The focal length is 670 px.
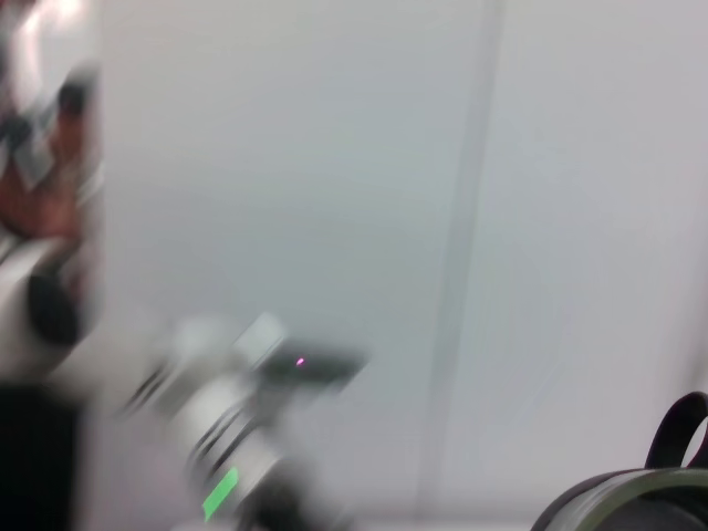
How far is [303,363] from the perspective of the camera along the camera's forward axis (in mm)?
764

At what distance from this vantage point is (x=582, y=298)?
0.757 m

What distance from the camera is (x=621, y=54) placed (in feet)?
2.251

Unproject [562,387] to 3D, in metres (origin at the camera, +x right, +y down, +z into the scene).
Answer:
(0.234, 0.140, 0.782)

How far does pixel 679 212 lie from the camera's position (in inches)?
28.70

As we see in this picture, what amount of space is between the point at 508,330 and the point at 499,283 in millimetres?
56

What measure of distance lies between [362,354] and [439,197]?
0.199 meters

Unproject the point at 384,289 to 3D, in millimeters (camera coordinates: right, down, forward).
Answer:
(26, 25, 751)

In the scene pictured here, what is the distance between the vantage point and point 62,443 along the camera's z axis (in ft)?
2.522

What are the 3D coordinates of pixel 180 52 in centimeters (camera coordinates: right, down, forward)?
(-18.4, -22.0, 69.0)

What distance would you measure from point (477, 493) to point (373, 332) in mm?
237

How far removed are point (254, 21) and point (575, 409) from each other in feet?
1.832

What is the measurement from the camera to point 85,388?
2.484 ft

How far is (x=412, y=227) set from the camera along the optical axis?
736 millimetres

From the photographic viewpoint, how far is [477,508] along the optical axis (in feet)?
2.649

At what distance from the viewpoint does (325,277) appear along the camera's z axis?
29.31 inches

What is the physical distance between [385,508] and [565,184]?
0.429 metres

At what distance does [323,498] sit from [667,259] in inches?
18.76
